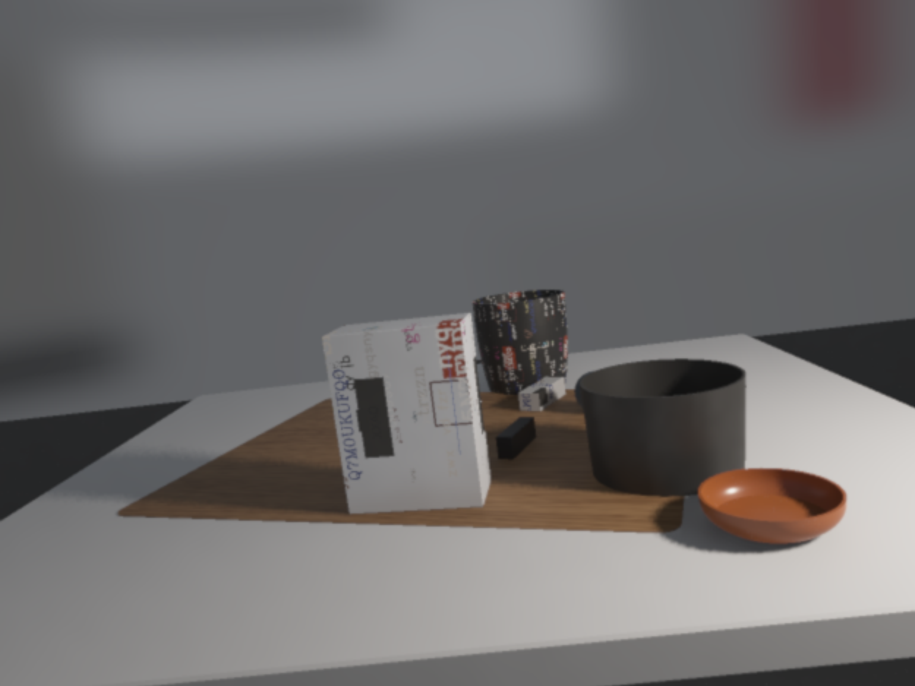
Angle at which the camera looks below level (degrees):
10
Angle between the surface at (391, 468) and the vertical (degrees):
0
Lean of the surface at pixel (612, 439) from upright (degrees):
3
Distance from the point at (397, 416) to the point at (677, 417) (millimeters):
200
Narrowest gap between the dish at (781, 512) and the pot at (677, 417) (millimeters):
17
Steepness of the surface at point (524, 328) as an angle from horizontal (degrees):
89
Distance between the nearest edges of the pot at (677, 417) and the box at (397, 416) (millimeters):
79
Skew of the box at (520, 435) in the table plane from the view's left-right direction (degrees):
65
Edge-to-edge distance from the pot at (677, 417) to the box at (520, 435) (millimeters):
73
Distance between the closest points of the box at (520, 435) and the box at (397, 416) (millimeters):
51
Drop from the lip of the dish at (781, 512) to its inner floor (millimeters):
16
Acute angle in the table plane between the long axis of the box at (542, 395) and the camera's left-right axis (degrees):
59
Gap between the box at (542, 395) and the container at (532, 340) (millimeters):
9
